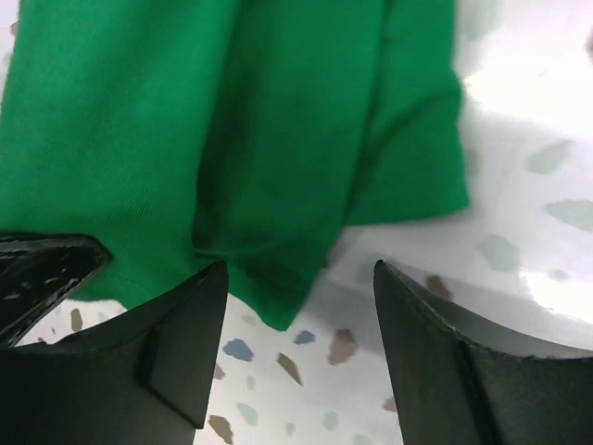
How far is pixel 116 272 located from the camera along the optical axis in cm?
12.9

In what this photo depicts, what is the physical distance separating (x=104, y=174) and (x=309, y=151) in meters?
0.068

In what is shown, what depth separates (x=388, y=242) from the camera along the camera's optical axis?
0.147 m

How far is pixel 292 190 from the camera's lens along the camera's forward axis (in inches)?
5.51

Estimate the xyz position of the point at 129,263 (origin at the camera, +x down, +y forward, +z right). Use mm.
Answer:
(12, 125, -60)

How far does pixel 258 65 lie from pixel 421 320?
0.320ft

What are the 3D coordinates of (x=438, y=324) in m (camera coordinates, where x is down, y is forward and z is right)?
(0.023, 0.085, 0.032)

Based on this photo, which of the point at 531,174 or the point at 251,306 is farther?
the point at 251,306

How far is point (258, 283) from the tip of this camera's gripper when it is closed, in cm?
2.1

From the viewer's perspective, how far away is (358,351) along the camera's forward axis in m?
0.163

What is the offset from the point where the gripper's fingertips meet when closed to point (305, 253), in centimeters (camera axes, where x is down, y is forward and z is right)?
(-0.7, 0.2, 0.2)

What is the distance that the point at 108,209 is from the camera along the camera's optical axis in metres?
0.109

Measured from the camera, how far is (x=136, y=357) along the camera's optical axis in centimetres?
7.0

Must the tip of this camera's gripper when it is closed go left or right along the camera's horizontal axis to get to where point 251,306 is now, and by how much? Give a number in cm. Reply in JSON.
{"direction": "left", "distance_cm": 2.3}

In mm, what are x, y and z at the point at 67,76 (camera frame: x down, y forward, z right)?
(-41, 97, -64)

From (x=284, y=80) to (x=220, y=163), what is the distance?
38mm

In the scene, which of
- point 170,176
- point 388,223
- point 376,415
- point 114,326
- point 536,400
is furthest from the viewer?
point 376,415

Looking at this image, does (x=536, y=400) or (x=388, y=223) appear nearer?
(x=536, y=400)

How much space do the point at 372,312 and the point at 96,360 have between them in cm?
11.9

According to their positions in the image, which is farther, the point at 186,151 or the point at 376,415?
the point at 376,415

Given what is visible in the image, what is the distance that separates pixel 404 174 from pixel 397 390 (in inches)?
2.90

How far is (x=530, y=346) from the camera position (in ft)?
0.232

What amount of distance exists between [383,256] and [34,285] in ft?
0.398

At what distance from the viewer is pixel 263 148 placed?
136mm

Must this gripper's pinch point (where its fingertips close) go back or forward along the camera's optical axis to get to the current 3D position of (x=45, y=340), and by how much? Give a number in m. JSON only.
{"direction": "forward", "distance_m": 0.125}

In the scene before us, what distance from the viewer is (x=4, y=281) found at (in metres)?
0.103

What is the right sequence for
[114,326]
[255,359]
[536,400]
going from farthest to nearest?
[255,359]
[114,326]
[536,400]
